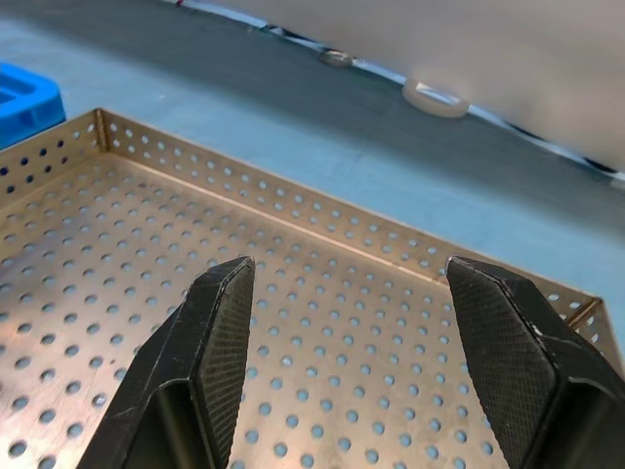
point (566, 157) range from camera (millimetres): 494
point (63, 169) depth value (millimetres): 286
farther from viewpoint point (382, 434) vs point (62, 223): point (62, 223)
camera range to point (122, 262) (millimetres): 242
